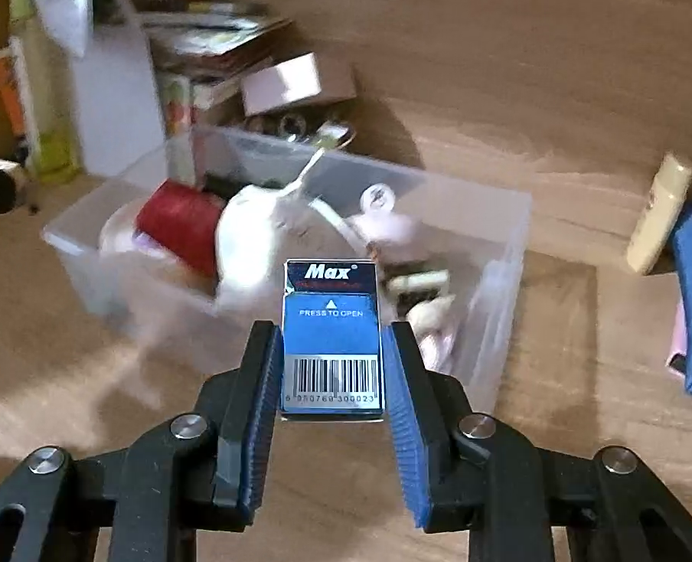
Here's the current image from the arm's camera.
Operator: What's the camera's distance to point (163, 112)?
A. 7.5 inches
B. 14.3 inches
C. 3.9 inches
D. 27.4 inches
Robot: B
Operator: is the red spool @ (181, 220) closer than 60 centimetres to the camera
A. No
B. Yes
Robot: B
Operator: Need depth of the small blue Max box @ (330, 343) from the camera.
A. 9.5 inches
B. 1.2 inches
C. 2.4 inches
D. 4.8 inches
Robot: D
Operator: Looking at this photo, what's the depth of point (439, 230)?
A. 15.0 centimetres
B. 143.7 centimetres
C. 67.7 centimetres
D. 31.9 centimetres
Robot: D
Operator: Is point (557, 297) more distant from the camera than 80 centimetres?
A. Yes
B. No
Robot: B
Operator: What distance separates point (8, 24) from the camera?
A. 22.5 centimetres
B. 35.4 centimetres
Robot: B
